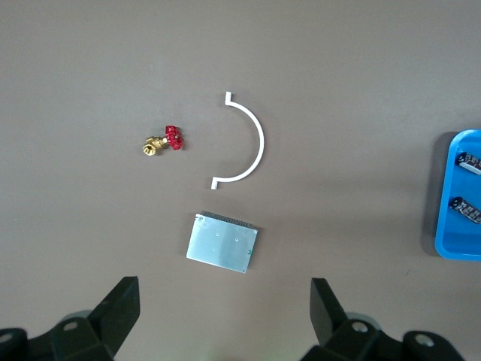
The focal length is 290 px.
From the hand's current position, the grey box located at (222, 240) is to the left.
